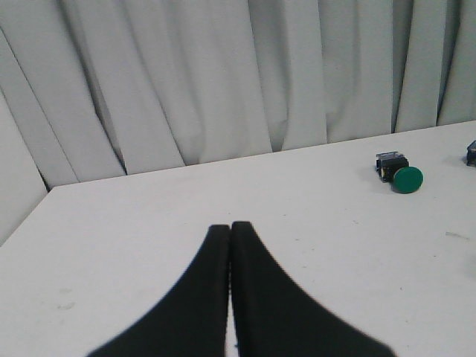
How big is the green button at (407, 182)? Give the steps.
Physical size ~ 4.0 cm
Opposite edges: (407, 166), (407, 193)
Apparent size = 193 - 166 = 27 px
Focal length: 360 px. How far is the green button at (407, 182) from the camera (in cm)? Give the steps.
Depth = focal length * physical size / apparent size = 360 * 4.0 / 27 = 53.3 cm
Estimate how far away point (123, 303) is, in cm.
42.4
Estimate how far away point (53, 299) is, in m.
0.446
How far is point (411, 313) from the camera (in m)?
0.357
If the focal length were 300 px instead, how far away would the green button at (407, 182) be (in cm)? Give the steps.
Depth = focal length * physical size / apparent size = 300 * 4.0 / 27 = 44.4 cm
